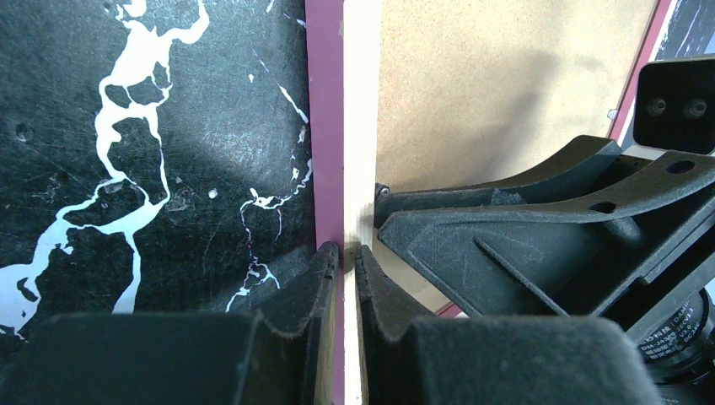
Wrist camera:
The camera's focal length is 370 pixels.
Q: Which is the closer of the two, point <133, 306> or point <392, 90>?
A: point <133, 306>
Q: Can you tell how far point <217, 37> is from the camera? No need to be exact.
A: 102 mm
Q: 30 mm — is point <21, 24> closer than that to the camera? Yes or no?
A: no
